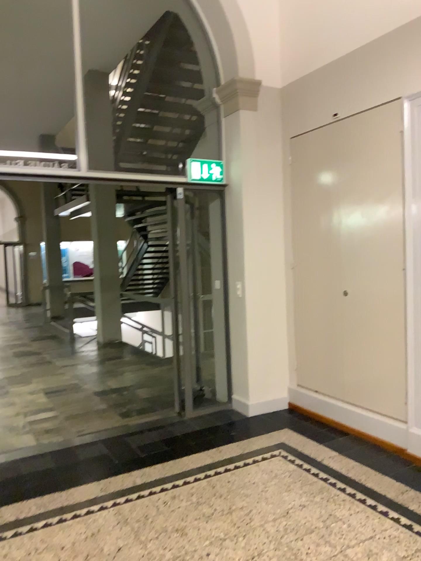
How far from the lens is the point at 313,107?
3969 millimetres

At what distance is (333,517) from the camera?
2.59 meters

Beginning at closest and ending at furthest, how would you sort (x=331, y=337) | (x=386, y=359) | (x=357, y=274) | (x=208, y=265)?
(x=386, y=359) < (x=357, y=274) < (x=331, y=337) < (x=208, y=265)

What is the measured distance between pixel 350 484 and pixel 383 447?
608 mm

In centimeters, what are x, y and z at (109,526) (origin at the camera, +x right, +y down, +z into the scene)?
(-55, 139, 257)

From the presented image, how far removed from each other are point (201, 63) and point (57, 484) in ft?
12.7

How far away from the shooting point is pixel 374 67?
11.1 feet

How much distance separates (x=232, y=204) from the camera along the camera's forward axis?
13.9 ft

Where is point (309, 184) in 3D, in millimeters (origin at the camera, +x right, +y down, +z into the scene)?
(866, -786, 4051)

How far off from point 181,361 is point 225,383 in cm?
61

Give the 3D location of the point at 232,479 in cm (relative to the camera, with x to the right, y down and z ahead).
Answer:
(15, 135, 306)

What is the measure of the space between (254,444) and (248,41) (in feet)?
11.3

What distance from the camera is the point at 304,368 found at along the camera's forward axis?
4.24m

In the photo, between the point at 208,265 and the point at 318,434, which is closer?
the point at 318,434

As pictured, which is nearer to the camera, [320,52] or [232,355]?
[320,52]

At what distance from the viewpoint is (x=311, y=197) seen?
403 centimetres

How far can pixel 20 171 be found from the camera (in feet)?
11.9

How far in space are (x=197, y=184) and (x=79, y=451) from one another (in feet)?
7.99

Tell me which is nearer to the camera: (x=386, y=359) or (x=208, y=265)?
(x=386, y=359)

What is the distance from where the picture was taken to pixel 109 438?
151 inches

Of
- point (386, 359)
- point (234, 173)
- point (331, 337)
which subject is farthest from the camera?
point (234, 173)

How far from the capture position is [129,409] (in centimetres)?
455

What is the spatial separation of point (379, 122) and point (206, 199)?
6.08 feet
